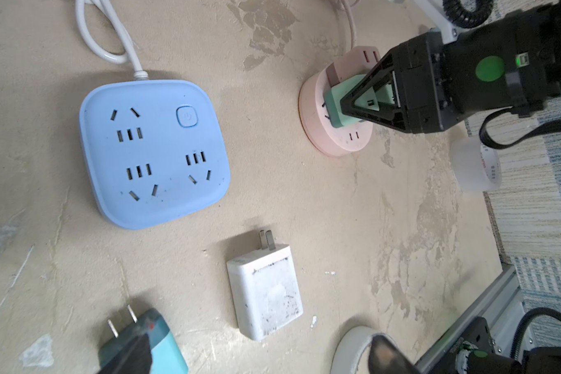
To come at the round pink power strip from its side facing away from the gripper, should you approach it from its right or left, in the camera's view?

Right.

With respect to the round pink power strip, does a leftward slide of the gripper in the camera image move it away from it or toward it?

Away from it.

